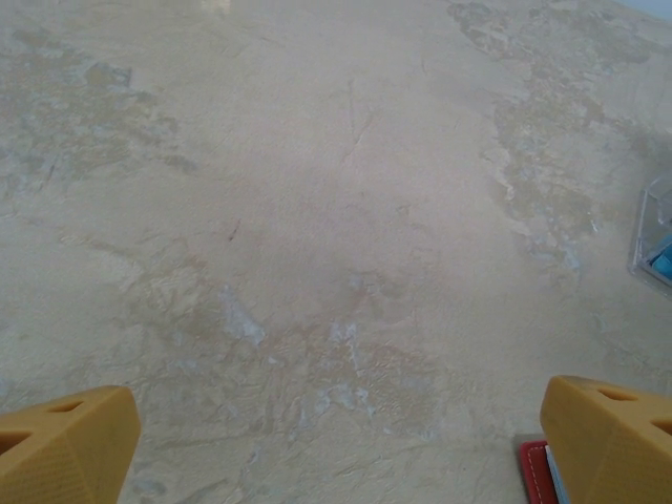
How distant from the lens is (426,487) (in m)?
0.190

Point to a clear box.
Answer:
(653, 236)

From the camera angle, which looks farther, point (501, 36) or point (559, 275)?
point (501, 36)

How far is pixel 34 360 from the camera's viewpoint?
0.174m

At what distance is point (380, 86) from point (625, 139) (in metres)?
0.233

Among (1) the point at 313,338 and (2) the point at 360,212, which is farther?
(2) the point at 360,212

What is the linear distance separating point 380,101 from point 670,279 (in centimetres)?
24.1

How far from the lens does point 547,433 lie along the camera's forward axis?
0.295ft

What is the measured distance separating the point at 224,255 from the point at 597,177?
0.985ft

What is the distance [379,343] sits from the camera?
0.711ft

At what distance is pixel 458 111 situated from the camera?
1.058 feet

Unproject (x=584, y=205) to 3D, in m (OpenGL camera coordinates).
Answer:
(0.192, 0.034, -0.309)

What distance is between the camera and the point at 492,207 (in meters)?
0.284

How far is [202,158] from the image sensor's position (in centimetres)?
24.3

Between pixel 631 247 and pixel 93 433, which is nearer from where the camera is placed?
pixel 93 433

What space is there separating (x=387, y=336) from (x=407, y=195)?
97 millimetres

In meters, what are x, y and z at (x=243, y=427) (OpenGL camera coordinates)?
(-0.040, -0.080, -0.182)

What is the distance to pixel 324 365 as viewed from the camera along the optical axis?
204mm
